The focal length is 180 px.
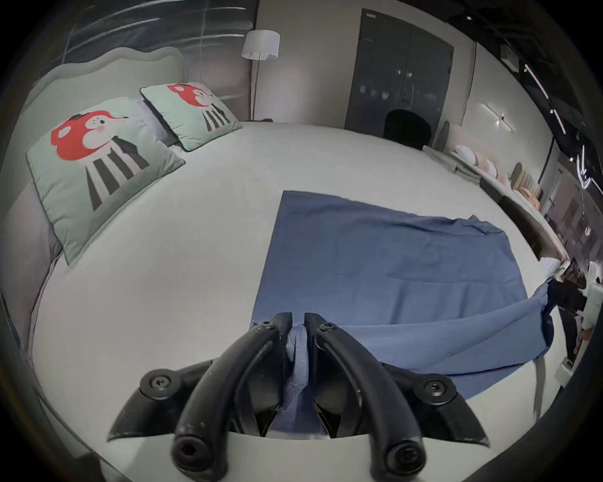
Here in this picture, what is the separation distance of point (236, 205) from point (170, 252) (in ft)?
0.45

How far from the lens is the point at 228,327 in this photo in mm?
154

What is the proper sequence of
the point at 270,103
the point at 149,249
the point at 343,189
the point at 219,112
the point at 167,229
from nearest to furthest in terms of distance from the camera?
1. the point at 149,249
2. the point at 167,229
3. the point at 343,189
4. the point at 219,112
5. the point at 270,103

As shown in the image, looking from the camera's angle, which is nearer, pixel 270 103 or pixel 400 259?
pixel 400 259

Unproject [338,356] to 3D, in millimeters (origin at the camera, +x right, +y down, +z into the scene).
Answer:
(15, 49, 64)

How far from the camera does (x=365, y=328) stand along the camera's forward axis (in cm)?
14.9

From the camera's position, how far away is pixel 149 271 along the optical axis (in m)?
0.18

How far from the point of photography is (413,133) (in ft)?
4.36

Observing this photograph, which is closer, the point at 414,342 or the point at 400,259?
the point at 414,342

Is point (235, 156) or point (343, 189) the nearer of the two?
point (343, 189)

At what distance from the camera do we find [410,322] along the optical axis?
0.535 feet

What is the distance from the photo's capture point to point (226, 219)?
0.866ft

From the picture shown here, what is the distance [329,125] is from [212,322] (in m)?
2.70

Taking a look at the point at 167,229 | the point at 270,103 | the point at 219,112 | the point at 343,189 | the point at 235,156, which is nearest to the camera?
the point at 167,229

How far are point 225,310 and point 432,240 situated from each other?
335mm

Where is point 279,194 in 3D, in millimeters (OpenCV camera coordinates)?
(-41, -86, 323)

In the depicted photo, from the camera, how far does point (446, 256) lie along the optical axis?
238 millimetres

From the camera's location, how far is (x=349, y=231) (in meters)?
0.26

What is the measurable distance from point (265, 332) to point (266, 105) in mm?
2752

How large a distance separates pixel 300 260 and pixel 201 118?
28.80 inches

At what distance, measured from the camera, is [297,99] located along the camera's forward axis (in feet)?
6.33

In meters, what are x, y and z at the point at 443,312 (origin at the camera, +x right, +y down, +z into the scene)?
(0.181, 0.091, 0.169)

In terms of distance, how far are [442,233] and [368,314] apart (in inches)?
9.82
